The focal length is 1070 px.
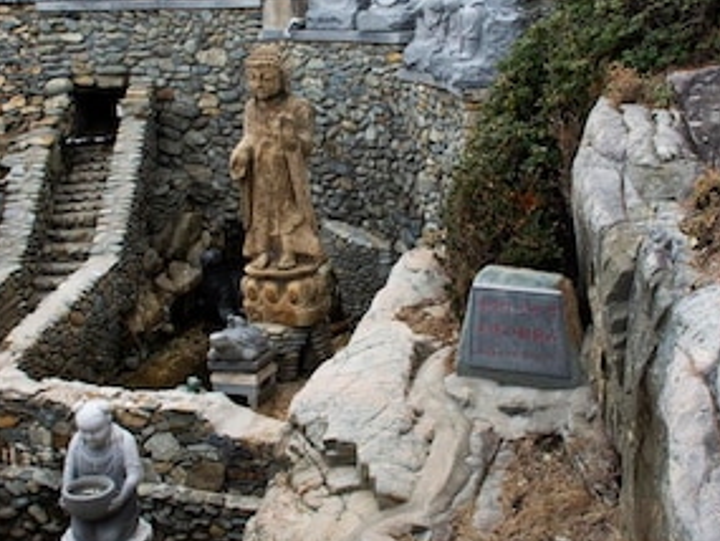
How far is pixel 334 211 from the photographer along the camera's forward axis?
14470 mm

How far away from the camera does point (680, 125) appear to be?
715 centimetres

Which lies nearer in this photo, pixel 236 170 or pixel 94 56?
pixel 236 170

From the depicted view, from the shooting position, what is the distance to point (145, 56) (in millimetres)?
16108

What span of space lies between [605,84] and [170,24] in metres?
9.41

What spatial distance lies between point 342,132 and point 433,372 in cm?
704

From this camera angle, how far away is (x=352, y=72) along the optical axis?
13.9 metres

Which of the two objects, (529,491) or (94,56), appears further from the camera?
(94,56)

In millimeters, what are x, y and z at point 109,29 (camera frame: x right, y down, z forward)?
(-3845, -3711, 16134)

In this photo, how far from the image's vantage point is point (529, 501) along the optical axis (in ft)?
19.9

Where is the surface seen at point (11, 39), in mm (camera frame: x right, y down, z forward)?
(-5420, -3597, 16321)

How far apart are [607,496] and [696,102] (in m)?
2.94

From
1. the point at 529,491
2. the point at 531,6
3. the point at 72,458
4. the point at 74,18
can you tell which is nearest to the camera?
the point at 529,491

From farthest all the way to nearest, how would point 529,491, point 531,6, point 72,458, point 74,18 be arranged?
point 74,18 > point 531,6 > point 72,458 > point 529,491

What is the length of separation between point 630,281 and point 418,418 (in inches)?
73.5

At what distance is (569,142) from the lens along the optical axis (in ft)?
26.7

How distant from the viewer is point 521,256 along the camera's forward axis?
26.2ft

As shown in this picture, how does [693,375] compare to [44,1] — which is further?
[44,1]

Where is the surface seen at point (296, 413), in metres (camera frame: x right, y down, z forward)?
(-0.44, 0.98, 7.50)

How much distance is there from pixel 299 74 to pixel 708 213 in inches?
381

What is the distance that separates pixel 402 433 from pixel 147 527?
2.68 metres

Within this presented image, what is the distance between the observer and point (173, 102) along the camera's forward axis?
16.1 meters

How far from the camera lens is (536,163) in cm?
823
